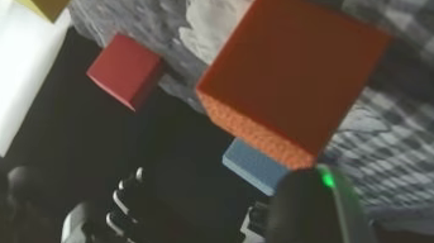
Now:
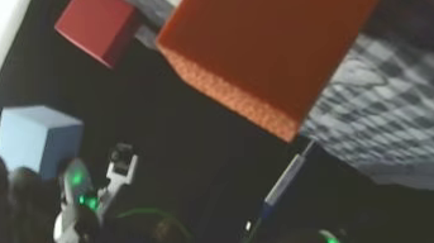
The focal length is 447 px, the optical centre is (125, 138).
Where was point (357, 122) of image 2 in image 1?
[366, 167]
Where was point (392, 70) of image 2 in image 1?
[394, 118]
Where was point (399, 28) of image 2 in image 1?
[397, 83]
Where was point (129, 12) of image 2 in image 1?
[156, 61]
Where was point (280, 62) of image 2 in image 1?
[299, 108]
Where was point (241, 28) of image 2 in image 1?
[267, 81]
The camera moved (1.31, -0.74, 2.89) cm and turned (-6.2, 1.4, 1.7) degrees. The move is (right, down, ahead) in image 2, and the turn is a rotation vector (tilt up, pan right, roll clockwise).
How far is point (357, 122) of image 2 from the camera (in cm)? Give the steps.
Match in image 1: (366, 167)
Lens distortion: too large to triangulate
Depth by eye ≈ 28.0 cm
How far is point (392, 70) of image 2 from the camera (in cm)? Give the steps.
Match in image 1: (394, 118)
Lens distortion: too large to triangulate
Depth by eye ≈ 17.5 cm
